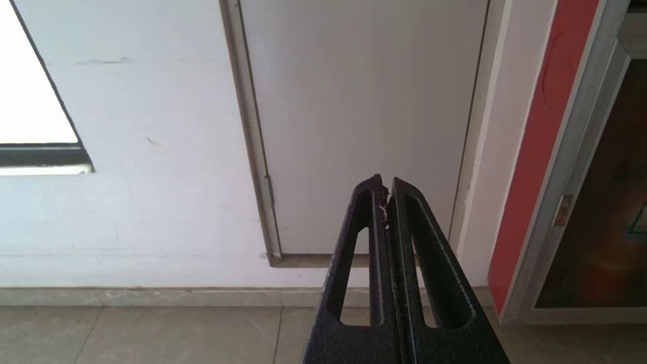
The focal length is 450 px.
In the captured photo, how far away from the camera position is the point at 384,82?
1034mm

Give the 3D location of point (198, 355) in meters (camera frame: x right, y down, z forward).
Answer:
(-0.380, 0.530, 1.365)

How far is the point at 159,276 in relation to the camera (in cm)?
147.3

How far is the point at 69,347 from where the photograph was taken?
143.3 centimetres

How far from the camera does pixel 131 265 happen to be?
1449 mm

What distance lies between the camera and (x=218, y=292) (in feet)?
4.829

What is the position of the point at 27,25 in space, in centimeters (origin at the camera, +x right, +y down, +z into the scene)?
(-61.7, -32.6, 99.5)

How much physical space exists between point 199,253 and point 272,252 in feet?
0.731

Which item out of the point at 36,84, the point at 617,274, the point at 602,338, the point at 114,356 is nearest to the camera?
the point at 617,274

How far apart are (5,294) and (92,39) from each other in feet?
3.497

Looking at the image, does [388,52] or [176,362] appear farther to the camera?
[176,362]

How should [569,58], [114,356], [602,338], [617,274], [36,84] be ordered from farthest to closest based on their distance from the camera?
[114,356]
[602,338]
[36,84]
[617,274]
[569,58]

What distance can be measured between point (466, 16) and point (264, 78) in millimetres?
454

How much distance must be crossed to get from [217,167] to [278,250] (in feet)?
1.145

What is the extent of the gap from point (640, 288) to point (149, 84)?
1.297m

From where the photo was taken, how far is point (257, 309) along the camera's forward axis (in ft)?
4.829

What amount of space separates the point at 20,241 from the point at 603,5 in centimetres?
160.7

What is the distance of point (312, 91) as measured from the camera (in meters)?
1.060

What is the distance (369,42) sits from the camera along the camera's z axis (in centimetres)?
98.2

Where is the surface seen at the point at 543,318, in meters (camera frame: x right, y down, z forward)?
(0.601, 0.373, 1.178)

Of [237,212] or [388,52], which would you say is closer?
[388,52]

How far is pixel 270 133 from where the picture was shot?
114.0cm

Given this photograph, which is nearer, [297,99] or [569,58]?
[569,58]
